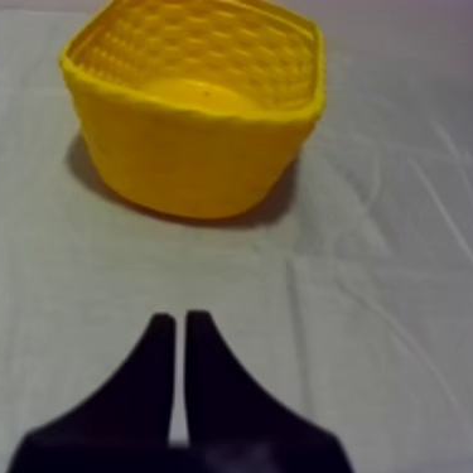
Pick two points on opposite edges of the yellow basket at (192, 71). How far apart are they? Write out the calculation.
Real span: about 15.6 cm
Edge pixels: (76, 109), (322, 109)
Span in the image = 322 - 76 = 246 px
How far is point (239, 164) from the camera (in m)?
0.303
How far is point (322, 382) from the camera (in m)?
0.283
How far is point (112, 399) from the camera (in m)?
0.081
